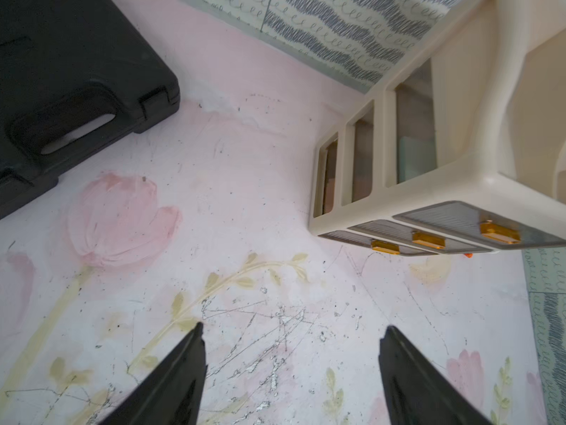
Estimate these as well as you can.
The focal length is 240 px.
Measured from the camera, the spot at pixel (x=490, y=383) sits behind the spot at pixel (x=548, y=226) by 27 centimeters.
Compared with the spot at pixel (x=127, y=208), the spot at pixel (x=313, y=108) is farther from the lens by 13 centimeters.
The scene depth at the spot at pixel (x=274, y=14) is 41 centimeters.
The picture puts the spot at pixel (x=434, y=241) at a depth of 28 centimeters.
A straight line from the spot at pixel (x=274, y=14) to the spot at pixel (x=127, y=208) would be 38 centimeters long.
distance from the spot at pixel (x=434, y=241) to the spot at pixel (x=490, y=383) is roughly 40 centimeters
